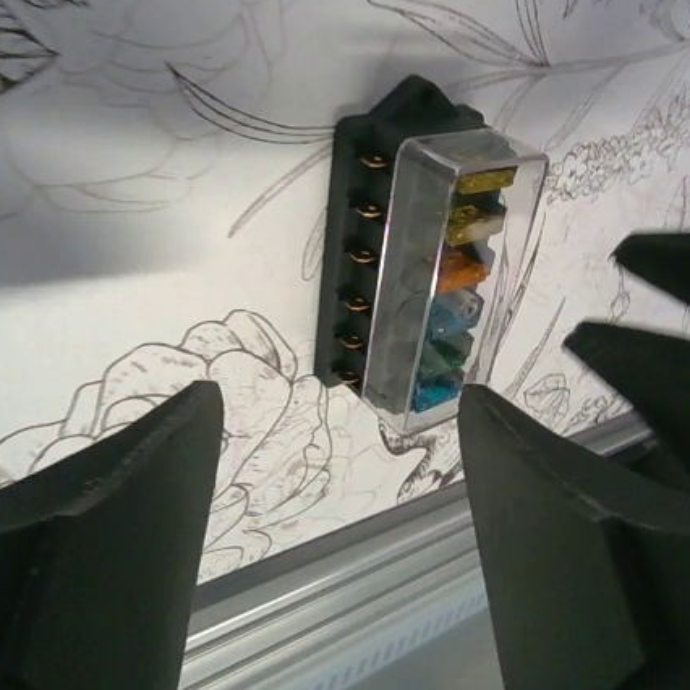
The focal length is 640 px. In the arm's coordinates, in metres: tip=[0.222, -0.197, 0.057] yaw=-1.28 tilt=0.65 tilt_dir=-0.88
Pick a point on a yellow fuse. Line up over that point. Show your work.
Yellow fuse: at (491, 178)
Spot straight below the gripper: (219, 289)
Offset right in the picture: about 0.067 m
Offset up in the picture: about 0.031 m
Picture right, in the arm's axes = (cos(yaw), sin(yaw)) = (cos(-1.28), sin(-1.28)) = (0.287, -0.958)
Picture up, in the arm's axes = (-sin(yaw), cos(yaw)) = (0.958, 0.287)
Move = offset right * picture right + offset up * picture up = 0.067 * (0.287, -0.958) + 0.031 * (0.958, 0.287) = (0.049, -0.055) m
Goal = tip + move = (0.222, -0.197) + (0.049, -0.055) = (0.271, -0.252) m
Length of the move = sqrt(0.049^2 + (-0.055)^2) = 0.074 m
Lined up to begin with (within 0.02 m)? 0.074 >= 0.02, so no
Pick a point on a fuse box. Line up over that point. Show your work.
Fuse box: at (430, 185)
Spot straight below the gripper: (219, 289)
Offset right in the picture: about 0.050 m
Offset up in the picture: about 0.032 m
Picture right, in the arm's axes = (cos(yaw), sin(yaw)) = (cos(-1.28), sin(-1.28)) = (0.287, -0.958)
Picture up, in the arm's axes = (-sin(yaw), cos(yaw)) = (0.958, 0.287)
Move = offset right * picture right + offset up * picture up = 0.050 * (0.287, -0.958) + 0.032 * (0.958, 0.287) = (0.045, -0.039) m
Goal = tip + move = (0.222, -0.197) + (0.045, -0.039) = (0.267, -0.236) m
Length of the move = sqrt(0.045^2 + (-0.039)^2) = 0.060 m
Lined up to begin with (within 0.02 m)? 0.060 >= 0.02, so no
